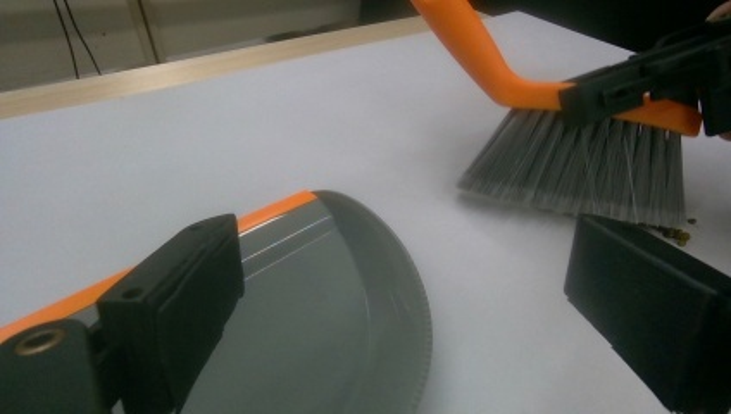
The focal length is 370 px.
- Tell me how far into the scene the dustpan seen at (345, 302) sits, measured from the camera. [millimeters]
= 189
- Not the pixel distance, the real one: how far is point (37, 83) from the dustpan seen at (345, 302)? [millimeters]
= 1358
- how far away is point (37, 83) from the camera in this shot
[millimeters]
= 1078
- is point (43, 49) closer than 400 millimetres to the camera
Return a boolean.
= false
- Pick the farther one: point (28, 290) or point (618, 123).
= point (618, 123)
